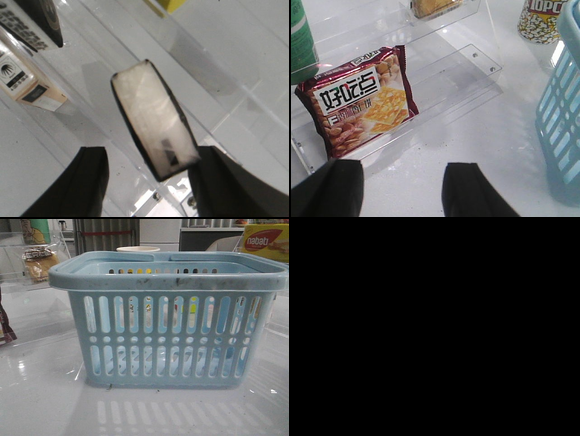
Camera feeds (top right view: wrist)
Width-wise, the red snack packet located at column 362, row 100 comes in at 13.7 cm.
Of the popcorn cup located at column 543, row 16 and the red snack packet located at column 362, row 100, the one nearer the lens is the red snack packet.
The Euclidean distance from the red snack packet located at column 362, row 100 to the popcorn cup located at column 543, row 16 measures 38.0 cm.
